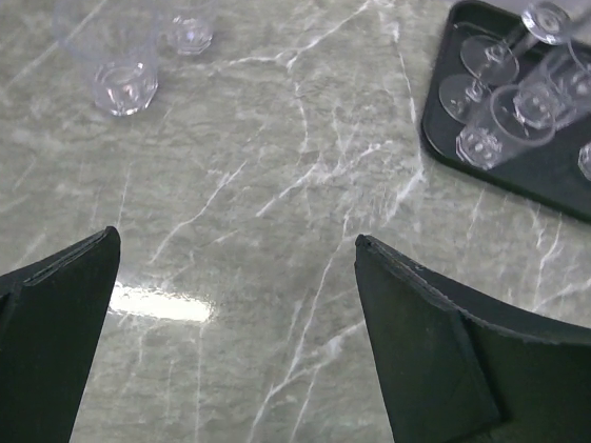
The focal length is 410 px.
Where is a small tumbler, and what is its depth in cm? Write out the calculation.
Location: (104, 22)
Edges: (64, 48), (155, 48)
Size in pixels = 155 − 64 = 91 px
Physical size ≈ 9.7 cm
Distance from the camera = focal length × physical size / size in pixels = 410 × 9.7 / 91 = 43.7 cm
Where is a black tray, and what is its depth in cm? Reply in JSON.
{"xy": [545, 175], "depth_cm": 44.0}
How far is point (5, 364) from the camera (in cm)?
8.3
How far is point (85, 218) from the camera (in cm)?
36.1
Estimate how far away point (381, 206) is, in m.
0.401
